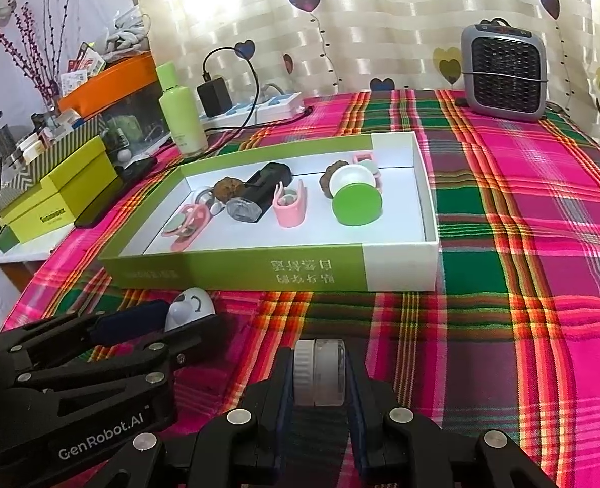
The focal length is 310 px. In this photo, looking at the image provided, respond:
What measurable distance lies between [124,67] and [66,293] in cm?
48.8

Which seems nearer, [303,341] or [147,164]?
[303,341]

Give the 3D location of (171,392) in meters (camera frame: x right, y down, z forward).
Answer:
(-0.045, 0.050, 0.092)

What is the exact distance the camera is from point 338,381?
0.104 meters

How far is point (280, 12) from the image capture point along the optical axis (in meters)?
0.472

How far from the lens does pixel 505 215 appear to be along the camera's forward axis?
0.621ft

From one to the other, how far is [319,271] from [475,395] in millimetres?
101

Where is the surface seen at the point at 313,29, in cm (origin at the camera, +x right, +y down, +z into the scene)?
(1.9, -40.5, 48.0)

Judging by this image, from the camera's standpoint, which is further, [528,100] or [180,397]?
[528,100]

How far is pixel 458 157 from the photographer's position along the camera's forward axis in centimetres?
26.5

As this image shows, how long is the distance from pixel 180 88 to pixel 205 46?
0.273 metres

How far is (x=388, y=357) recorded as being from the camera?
0.137 meters

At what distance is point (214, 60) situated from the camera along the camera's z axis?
0.587 meters

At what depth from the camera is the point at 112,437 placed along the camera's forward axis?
7.0 cm

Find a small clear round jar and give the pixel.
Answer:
[319, 372]

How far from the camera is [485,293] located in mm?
147

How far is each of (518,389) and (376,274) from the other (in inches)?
3.67

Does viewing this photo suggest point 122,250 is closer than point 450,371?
No
